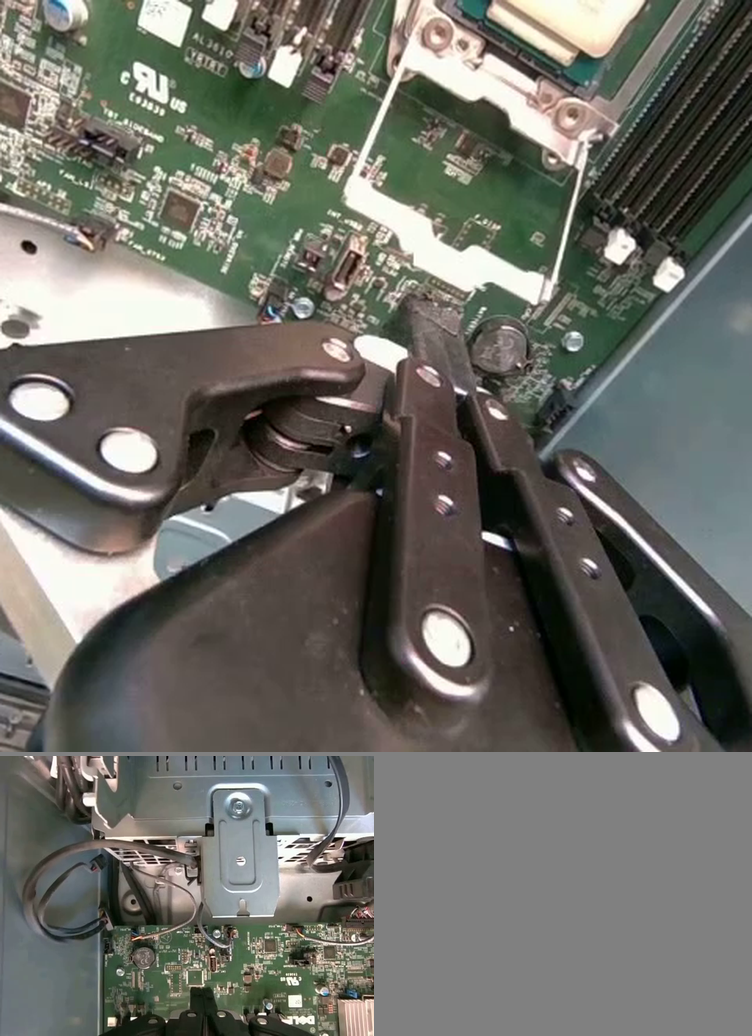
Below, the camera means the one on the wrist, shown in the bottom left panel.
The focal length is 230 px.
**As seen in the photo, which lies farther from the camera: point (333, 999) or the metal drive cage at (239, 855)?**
point (333, 999)

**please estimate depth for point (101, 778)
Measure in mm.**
96 millimeters

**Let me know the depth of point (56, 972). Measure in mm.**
149 millimeters

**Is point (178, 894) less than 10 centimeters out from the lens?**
no

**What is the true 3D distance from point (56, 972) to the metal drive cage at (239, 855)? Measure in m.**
0.141 meters

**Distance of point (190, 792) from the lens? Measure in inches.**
6.0 inches

